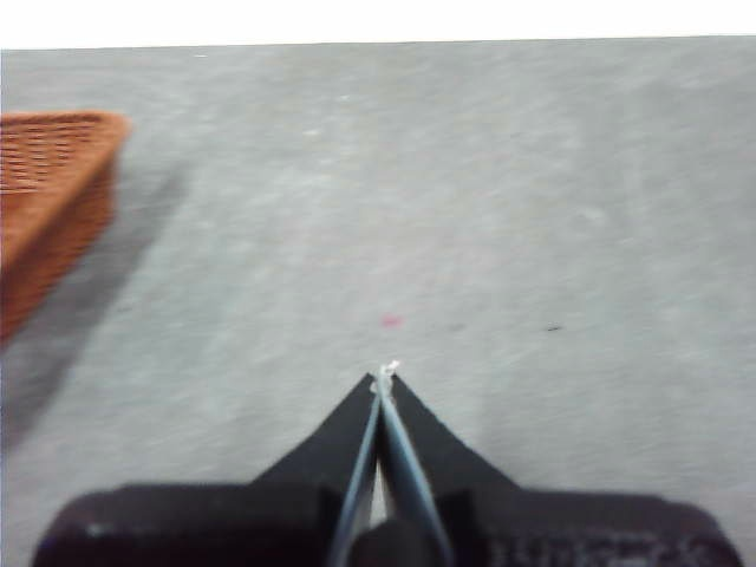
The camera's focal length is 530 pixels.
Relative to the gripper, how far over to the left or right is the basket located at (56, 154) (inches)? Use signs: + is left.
+9.4

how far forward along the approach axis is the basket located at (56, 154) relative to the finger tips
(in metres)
0.278

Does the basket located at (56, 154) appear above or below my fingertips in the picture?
above

